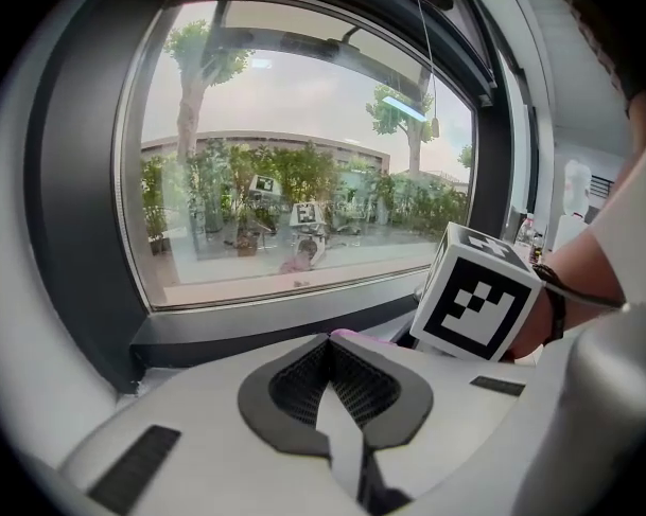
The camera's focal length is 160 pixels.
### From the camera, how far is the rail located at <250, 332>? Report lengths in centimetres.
Maybe 19.2 cm.

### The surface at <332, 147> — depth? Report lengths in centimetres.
24.6 cm, roughly.

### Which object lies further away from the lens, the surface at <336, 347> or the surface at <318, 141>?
Looks like the surface at <318, 141>.

